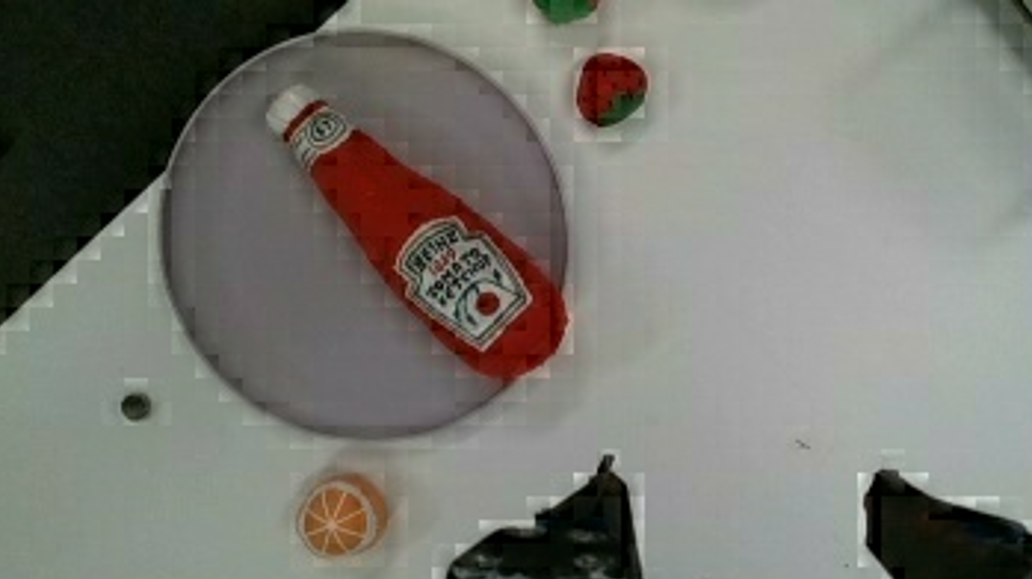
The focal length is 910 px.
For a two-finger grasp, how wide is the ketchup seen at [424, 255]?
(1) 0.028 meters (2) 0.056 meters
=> (2) 0.056 meters
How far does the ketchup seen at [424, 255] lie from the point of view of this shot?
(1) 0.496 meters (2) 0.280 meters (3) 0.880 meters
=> (1) 0.496 meters
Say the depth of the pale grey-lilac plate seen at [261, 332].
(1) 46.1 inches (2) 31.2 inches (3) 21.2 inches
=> (3) 21.2 inches
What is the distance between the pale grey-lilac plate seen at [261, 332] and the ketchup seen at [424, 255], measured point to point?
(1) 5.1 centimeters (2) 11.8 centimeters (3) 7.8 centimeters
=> (2) 11.8 centimeters
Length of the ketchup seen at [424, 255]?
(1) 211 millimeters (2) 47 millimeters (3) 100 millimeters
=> (1) 211 millimeters
